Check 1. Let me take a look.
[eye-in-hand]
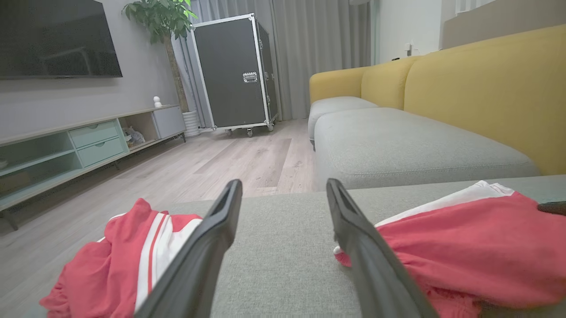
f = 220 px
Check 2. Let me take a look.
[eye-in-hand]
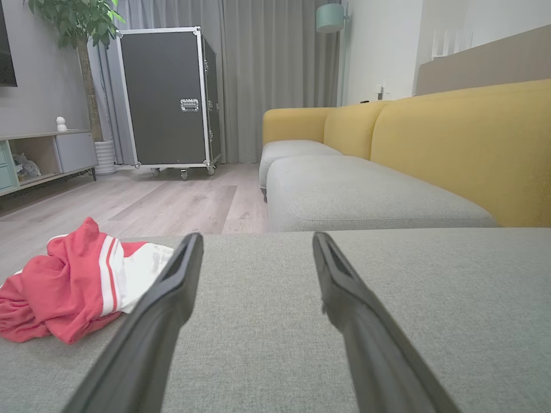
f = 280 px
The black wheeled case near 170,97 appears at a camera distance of 2.5 m.
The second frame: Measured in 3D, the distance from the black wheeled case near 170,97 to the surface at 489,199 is 2.4 m.
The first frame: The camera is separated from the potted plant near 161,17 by 2.5 m.
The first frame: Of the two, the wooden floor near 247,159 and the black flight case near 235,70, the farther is the black flight case.
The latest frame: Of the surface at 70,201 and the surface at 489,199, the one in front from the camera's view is the surface at 489,199.
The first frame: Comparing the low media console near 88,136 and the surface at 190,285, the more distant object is the low media console near 88,136.
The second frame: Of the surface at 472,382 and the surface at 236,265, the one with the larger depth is the surface at 236,265.
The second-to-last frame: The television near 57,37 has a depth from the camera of 1.6 m.
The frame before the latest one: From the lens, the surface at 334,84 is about 2.6 m away.
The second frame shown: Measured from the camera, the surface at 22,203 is 1.9 m away.
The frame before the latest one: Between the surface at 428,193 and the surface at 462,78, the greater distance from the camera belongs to the surface at 462,78.
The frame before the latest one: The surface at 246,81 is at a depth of 2.4 m.
